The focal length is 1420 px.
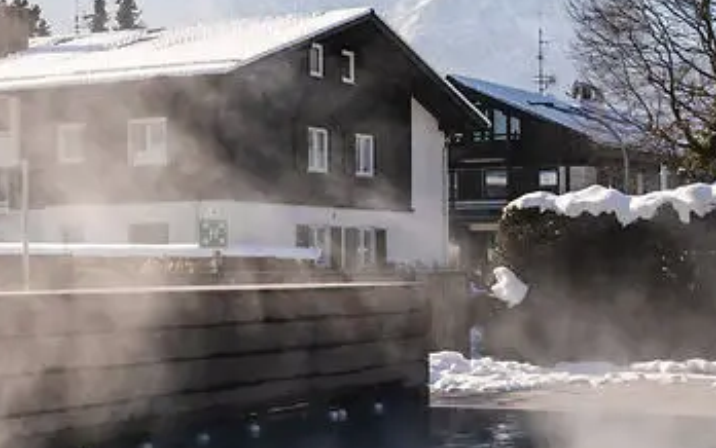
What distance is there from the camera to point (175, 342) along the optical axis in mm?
10151

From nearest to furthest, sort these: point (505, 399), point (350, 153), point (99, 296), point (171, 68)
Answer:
point (99, 296), point (505, 399), point (171, 68), point (350, 153)

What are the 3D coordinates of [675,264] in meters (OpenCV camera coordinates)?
(3.59, 0.45, 16.26)

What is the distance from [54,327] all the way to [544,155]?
4558cm

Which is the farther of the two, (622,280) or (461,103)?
(461,103)

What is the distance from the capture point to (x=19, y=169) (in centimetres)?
3203

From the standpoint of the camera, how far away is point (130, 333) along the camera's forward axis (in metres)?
9.64

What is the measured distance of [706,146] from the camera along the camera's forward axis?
3062 cm

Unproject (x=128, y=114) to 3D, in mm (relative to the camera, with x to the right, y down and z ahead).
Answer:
(-5043, -2418, 30923)

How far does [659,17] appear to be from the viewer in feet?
103

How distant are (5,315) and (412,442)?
3433 mm

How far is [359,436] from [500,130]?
4439 cm

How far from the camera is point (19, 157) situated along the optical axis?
32494mm

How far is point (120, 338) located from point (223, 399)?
4.52ft

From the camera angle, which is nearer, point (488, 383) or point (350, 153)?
point (488, 383)

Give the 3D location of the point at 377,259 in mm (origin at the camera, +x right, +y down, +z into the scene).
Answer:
(474, 889, 35139)

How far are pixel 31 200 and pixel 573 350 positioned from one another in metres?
18.9

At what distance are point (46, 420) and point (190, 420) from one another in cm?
160

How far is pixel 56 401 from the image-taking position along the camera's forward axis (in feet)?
29.2

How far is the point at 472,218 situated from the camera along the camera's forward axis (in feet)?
181

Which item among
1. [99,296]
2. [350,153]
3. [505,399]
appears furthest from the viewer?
[350,153]

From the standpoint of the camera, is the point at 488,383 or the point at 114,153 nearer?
the point at 488,383

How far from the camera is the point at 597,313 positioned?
16412 mm
